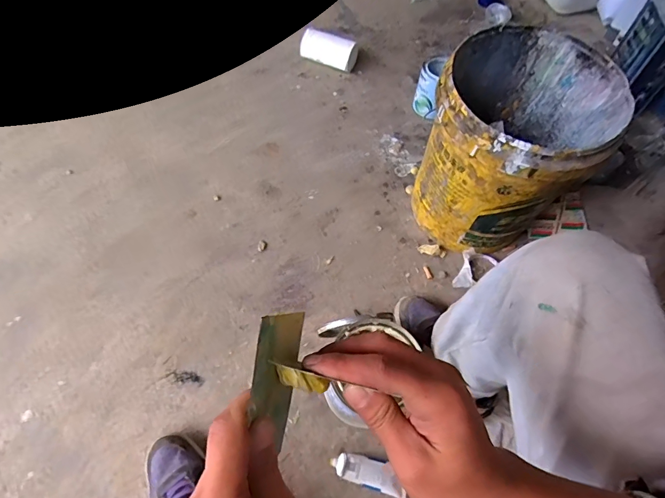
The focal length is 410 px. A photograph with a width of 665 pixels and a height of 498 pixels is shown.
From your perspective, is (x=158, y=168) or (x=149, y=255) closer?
(x=149, y=255)

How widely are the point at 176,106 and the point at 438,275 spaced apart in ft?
2.763

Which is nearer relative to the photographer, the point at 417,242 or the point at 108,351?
the point at 108,351

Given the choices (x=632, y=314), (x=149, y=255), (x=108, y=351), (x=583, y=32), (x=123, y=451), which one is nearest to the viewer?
(x=632, y=314)

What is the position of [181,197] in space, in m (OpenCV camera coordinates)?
(-0.366, -0.126, 0.981)

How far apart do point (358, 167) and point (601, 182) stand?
23.91 inches

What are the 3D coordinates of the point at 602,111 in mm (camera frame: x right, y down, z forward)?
(476, -243, 715)

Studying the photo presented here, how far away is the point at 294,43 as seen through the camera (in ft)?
4.163

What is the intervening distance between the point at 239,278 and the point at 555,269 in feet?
2.135

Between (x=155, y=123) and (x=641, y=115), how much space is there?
1.327 metres

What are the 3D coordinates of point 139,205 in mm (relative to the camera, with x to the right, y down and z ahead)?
(-463, -104, 971)

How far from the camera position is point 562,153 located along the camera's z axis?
1.941 feet

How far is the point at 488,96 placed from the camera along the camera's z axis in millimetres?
839

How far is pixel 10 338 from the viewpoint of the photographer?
812 mm

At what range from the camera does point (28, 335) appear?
0.813m

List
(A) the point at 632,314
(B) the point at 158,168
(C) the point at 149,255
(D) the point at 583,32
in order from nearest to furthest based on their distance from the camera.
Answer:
(A) the point at 632,314
(C) the point at 149,255
(B) the point at 158,168
(D) the point at 583,32

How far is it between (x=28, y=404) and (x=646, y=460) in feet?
3.003

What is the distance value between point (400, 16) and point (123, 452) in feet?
4.870

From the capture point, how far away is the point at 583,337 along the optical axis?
34.6cm

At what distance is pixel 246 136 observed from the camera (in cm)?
107.6

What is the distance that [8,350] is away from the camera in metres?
0.803

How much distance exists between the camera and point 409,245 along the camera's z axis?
0.931 m

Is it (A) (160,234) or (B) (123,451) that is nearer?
(B) (123,451)
